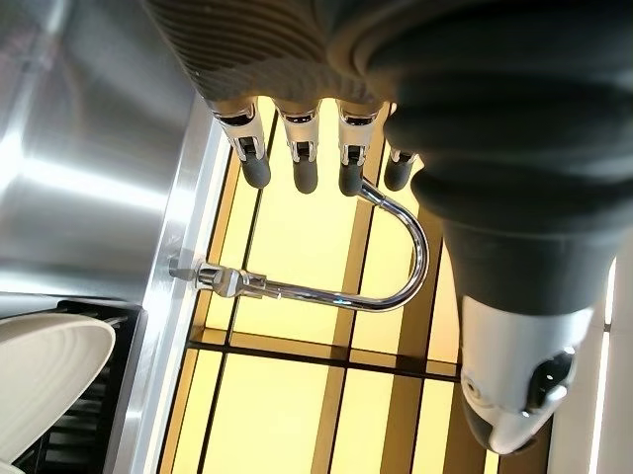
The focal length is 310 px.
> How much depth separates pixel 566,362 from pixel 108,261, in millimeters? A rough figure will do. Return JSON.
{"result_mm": 201}
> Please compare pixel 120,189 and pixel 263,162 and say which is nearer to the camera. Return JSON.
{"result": "pixel 263,162"}
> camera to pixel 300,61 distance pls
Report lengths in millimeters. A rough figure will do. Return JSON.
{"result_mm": 72}
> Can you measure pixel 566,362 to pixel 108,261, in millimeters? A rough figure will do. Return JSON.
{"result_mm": 309}
